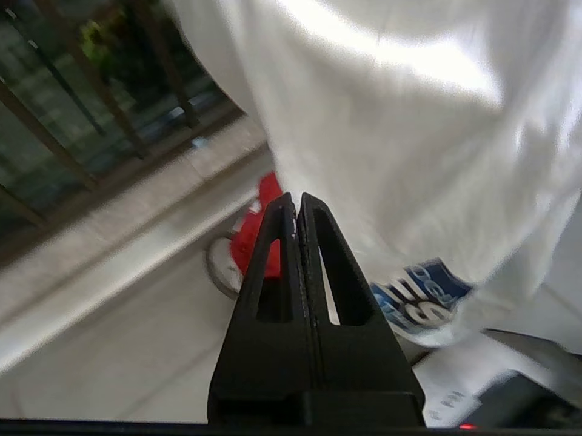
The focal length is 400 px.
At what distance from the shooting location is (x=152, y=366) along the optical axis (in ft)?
3.14

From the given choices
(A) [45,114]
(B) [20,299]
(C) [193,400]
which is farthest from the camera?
(C) [193,400]

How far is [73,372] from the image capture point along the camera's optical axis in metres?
0.96

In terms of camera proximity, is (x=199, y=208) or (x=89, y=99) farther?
(x=199, y=208)

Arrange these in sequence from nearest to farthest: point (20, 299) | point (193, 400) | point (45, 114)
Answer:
point (45, 114), point (20, 299), point (193, 400)

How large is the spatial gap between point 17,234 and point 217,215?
45.8 cm

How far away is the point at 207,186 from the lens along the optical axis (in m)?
0.90

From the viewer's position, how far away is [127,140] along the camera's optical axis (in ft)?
2.61

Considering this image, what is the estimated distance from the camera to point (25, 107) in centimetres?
60.2

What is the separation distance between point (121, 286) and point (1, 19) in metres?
0.65

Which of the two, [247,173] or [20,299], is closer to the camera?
[20,299]

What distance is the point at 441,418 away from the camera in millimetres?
643

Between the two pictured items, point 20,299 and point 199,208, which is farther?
point 199,208

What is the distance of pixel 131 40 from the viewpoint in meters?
0.66

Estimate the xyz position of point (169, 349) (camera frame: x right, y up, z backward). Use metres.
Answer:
(-0.312, -0.334, -0.975)

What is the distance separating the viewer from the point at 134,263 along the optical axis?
95.3 cm

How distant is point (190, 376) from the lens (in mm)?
941

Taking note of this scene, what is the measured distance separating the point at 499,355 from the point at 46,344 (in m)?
1.01

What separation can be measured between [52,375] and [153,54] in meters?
0.84

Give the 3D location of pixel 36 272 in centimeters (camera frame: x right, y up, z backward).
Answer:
(-54.1, -11.5, -78.7)

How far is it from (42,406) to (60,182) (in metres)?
0.59

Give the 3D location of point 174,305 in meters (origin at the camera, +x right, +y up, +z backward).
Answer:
(-0.313, -0.232, -1.021)

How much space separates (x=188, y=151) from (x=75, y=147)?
241 millimetres
